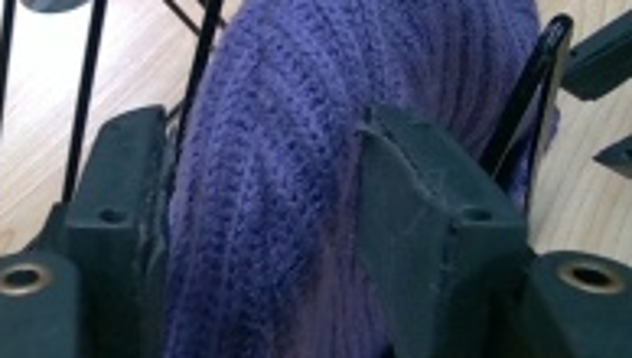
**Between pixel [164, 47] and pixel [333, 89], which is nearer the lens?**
Pixel [333, 89].

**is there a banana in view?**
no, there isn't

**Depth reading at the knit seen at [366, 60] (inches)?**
4.8 inches.

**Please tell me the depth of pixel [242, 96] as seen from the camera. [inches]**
4.5 inches.

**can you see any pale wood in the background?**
yes, there's a light wooden surface behind everything.

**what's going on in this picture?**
a purple ribbed knit fabric sits between two dark gripper fingers, with thin black bars and a pale wooden surface around it.

